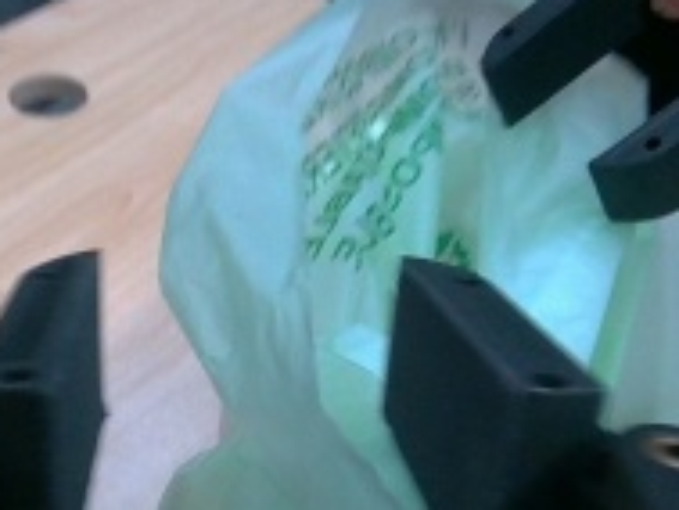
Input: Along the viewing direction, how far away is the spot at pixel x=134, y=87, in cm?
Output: About 49.5 centimetres.
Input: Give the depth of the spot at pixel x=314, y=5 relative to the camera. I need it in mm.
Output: Its depth is about 623 millimetres.
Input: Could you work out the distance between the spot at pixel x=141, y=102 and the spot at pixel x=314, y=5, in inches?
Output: 7.8 inches or so.
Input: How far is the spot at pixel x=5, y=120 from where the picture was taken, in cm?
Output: It's roughly 44.4 centimetres from the lens.
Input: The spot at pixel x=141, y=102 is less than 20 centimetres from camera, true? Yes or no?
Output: no
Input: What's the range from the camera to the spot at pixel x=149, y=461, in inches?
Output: The depth is 11.8 inches.
